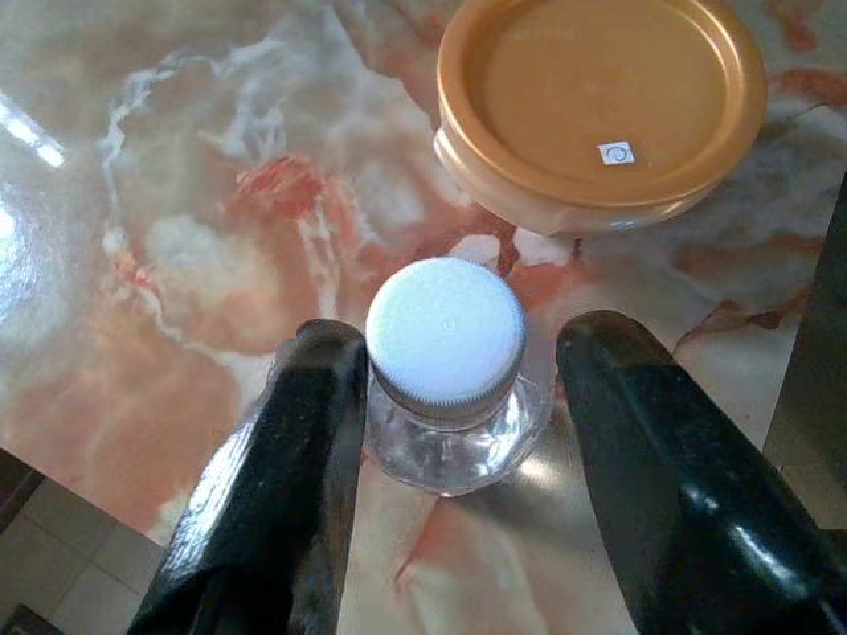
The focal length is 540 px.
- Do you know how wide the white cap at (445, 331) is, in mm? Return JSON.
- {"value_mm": 28}
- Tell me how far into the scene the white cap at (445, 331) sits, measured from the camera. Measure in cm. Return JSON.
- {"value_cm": 9.6}
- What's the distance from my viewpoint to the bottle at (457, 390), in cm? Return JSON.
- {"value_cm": 9.2}
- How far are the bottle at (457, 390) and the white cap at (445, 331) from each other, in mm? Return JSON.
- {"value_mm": 11}
